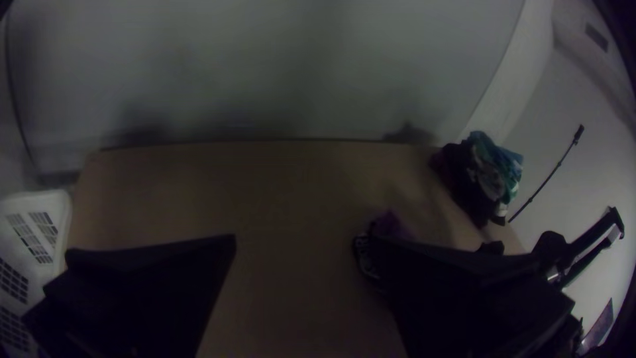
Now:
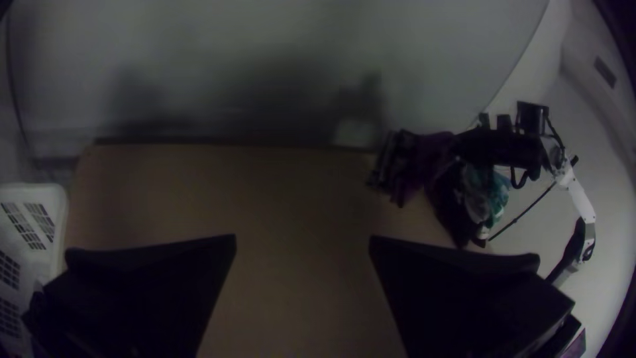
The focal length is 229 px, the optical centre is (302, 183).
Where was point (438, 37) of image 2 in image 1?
[429, 18]
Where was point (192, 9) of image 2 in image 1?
[185, 12]
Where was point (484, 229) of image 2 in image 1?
[502, 205]
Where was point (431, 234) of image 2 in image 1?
[449, 215]
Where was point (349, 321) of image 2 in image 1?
[372, 309]
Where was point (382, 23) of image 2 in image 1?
[372, 9]
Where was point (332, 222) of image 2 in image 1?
[344, 208]
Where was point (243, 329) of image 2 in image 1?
[256, 324]
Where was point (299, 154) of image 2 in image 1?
[305, 146]
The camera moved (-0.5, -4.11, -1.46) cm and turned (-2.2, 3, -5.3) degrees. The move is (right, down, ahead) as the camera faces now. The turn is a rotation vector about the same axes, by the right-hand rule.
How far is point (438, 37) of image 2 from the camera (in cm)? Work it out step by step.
In image 1: (429, 18)
Lens distortion: too large to triangulate
Depth by eye ≈ 50.9 cm
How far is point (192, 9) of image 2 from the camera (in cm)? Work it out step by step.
In image 1: (185, 12)
Lens distortion: too large to triangulate
Depth by eye ≈ 30.7 cm
